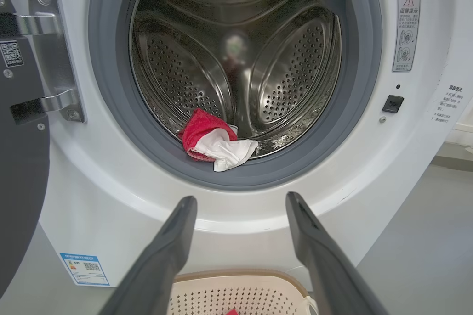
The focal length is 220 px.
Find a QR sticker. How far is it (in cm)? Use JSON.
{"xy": [10, 53], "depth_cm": 17.0}
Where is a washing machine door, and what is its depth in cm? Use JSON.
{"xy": [8, 193], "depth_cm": 19.2}
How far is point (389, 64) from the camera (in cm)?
25.0
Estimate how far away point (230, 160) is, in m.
0.352
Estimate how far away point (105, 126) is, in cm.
26.8
